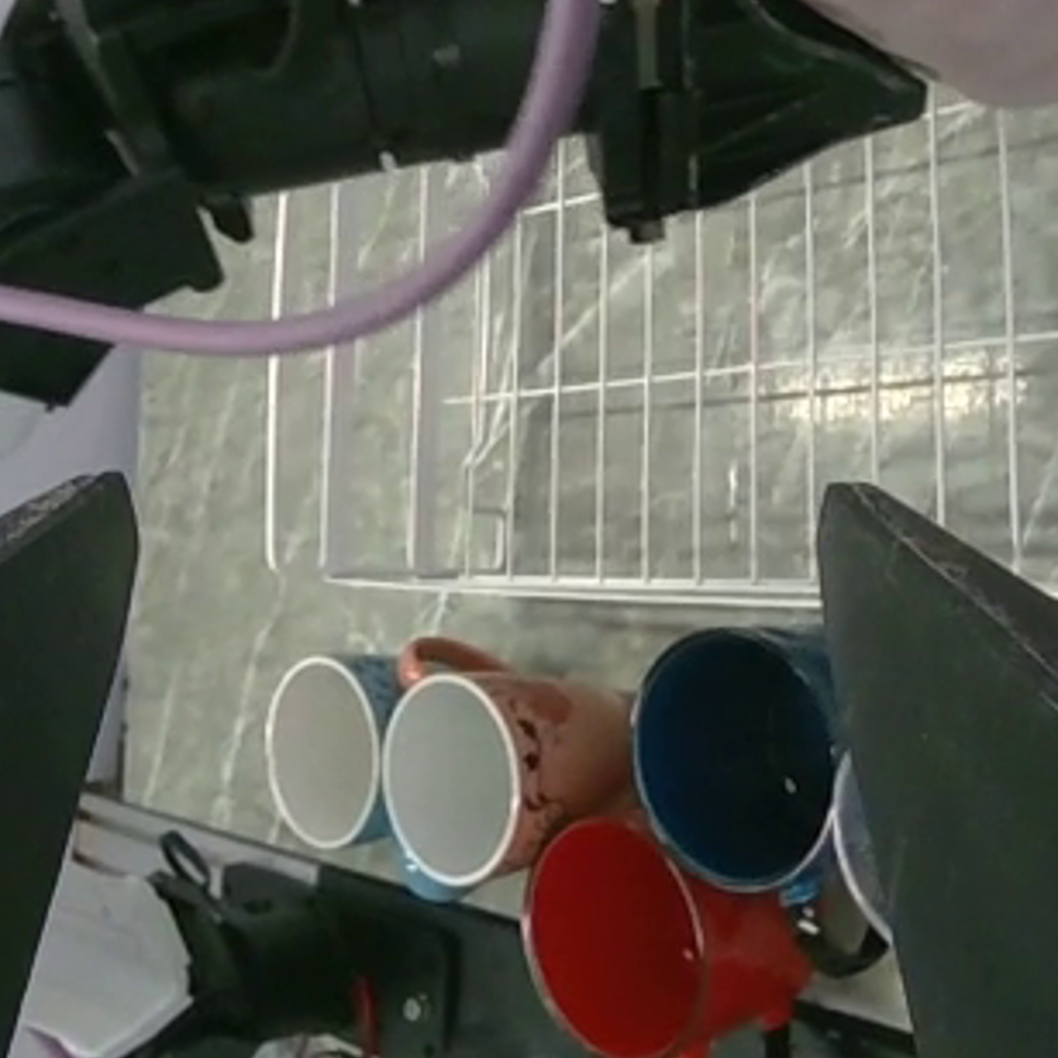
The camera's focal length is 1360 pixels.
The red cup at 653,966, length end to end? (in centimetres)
12

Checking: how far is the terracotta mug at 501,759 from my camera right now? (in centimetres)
57

